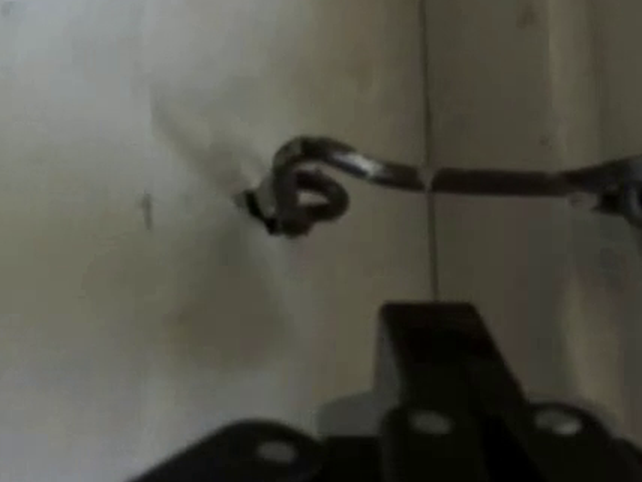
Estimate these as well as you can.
**The hook at (x=501, y=180) is how far from the camera? Tell me briefly.**
Depth: 176 millimeters.

**What's the camera's distance to the surface at (x=578, y=271)? Tell me briefly.**
Roughly 186 millimeters.

**Are the camera and the pale door at (x=36, y=164) less than 100 millimeters apart? Write 1 for yes and 0 for no.**
0

**If I drew a straight line from the pale door at (x=36, y=164) to the surface at (x=536, y=228), how long would it be? Answer in a sentence.**
They're about 85 millimeters apart.

**Camera distance of the surface at (x=8, y=256)? Answer in a sentence.**
The surface at (x=8, y=256) sits about 160 millimeters away.

**Give me the depth of the surface at (x=249, y=434). Tell me briefly.**
Approximately 120 millimeters.

